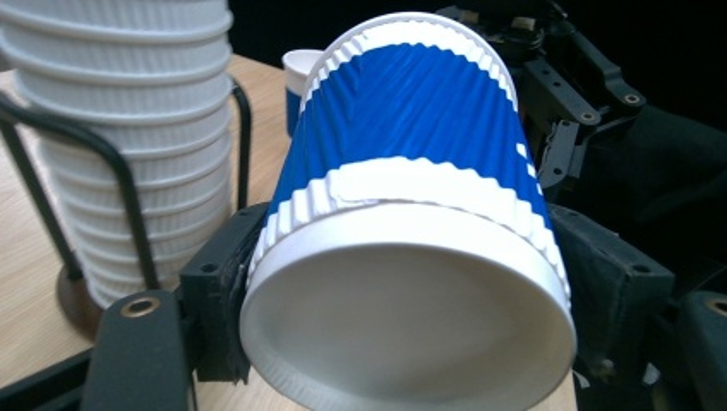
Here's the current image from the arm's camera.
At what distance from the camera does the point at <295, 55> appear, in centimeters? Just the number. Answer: 37
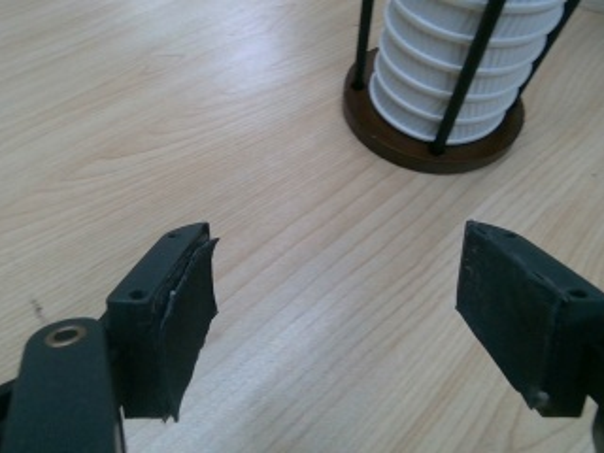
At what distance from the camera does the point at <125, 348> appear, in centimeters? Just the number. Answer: 7
